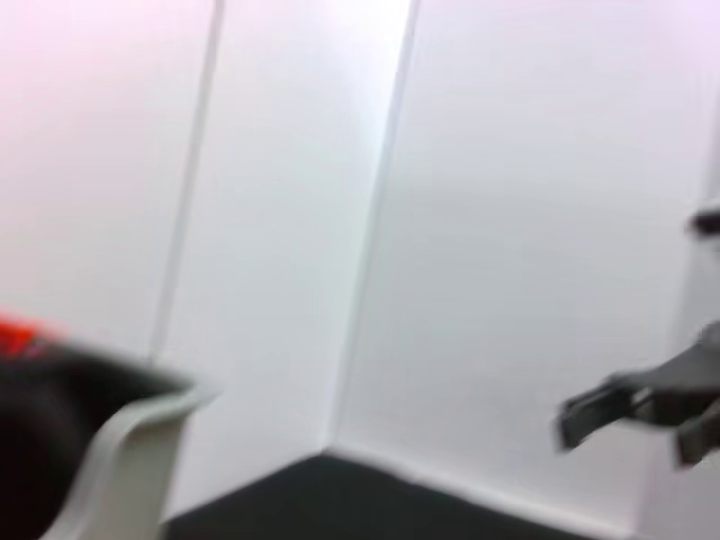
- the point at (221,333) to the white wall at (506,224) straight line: 16.0 inches
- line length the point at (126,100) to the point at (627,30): 23.9 inches
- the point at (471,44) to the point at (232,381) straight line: 20.3 inches
